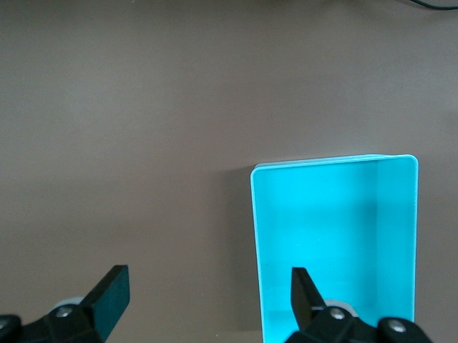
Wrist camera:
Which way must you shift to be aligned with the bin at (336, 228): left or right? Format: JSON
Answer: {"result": "right"}
